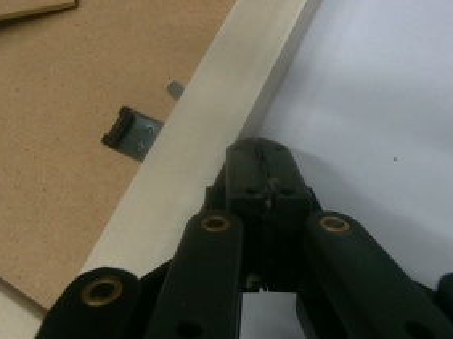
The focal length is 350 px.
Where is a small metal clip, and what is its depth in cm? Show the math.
Position in the image: (130, 134)
Edge pixels: (121, 152), (142, 114)
Apparent span = sqrt((142 - 121)^2 + (152 - 114)^2) = 43 px
True span: about 1.5 cm
Distance = focal length * true span / apparent span = 350 * 1.5 / 43 = 12.2 cm
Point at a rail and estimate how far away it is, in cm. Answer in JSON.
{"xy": [233, 111], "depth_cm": 10.3}
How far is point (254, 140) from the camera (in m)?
0.099
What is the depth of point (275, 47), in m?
0.107
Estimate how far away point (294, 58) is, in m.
0.117
